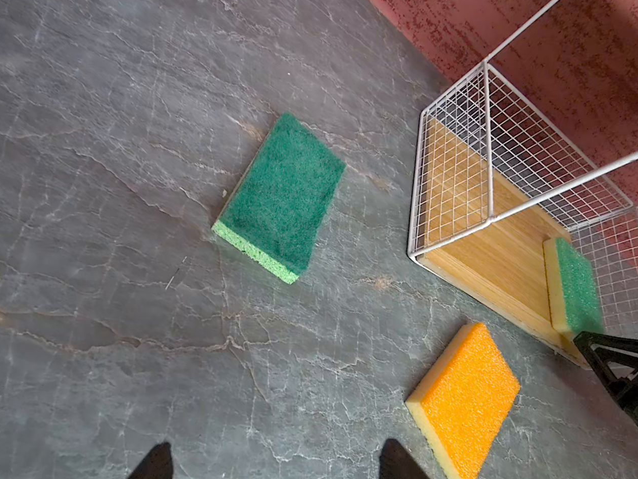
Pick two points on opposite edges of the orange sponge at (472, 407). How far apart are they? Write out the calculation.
Real size ~ 7.8 cm
Edges: (427, 372), (500, 428)
Apparent size = sqrt((500 - 427)**2 + (428 - 372)**2) = 92 px
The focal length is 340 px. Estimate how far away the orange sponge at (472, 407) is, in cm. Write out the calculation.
Distance = focal length * real size / apparent size = 340 * 7.8 / 92 = 28.8 cm
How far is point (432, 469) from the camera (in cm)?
27.0
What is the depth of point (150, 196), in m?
0.227
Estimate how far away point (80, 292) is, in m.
0.191
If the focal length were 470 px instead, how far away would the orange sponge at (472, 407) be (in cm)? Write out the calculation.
Distance = focal length * real size / apparent size = 470 * 7.8 / 92 = 39.8 cm
